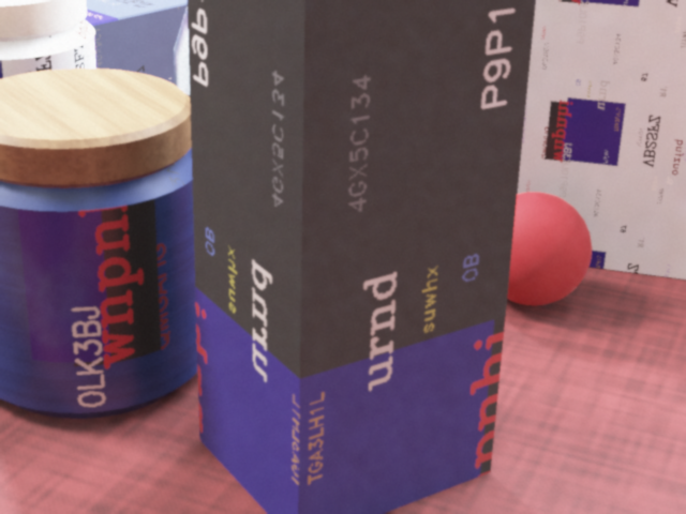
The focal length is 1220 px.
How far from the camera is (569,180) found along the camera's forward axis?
48.4 centimetres

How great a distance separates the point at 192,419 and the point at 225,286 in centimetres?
7.1

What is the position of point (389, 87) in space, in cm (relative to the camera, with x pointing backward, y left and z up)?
(-29.0, -1.1, 4.0)

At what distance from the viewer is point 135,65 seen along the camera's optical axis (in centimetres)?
62.5

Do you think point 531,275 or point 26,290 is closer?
point 26,290

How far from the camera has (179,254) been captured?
0.378 meters

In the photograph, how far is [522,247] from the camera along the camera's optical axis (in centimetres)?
44.2

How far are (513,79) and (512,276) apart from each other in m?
0.147

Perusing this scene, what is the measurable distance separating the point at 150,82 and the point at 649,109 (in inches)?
7.54

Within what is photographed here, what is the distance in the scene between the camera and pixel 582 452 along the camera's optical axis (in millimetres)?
379

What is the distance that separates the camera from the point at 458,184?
315 mm

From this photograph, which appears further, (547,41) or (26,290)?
(547,41)

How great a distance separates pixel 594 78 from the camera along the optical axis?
464mm

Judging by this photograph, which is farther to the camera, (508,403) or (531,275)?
(531,275)

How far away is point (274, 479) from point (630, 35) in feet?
0.737

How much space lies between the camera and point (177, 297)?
0.382 meters

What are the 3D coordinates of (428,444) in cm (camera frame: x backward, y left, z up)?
(-34.7, -2.4, -5.4)
